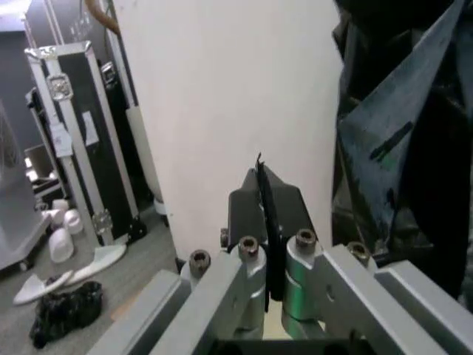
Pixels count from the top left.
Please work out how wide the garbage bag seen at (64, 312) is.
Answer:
124mm, roughly.
